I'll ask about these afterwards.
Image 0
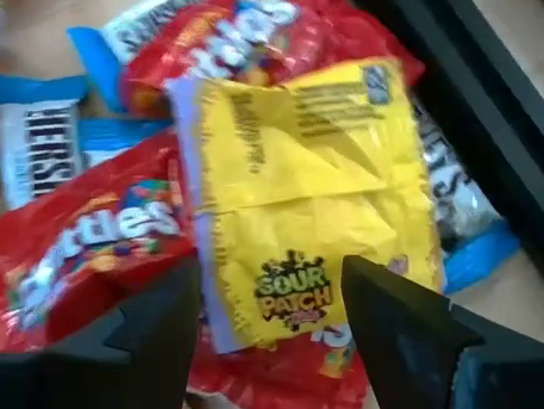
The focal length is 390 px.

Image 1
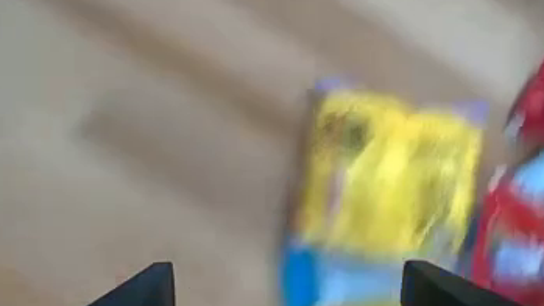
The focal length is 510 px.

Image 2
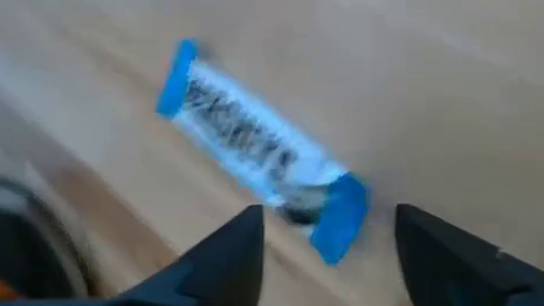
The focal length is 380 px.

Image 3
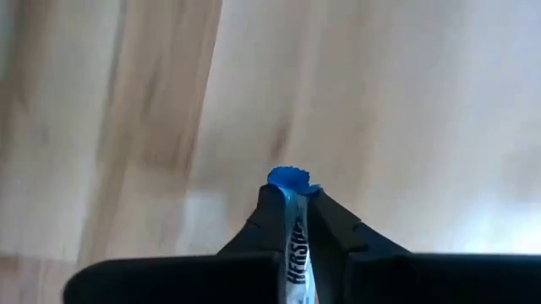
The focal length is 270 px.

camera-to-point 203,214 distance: 0.14m
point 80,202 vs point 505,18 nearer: point 80,202
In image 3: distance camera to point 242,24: 0.13m
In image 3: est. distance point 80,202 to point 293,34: 0.13m
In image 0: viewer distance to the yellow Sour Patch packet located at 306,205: 0.12m
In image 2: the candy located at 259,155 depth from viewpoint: 0.13m
